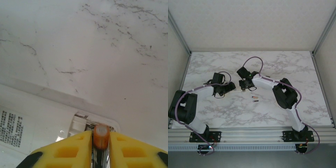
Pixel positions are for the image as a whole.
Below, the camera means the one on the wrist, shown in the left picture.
* **fingertip distance (the battery at (101, 136)) (centimetres):** 1.2
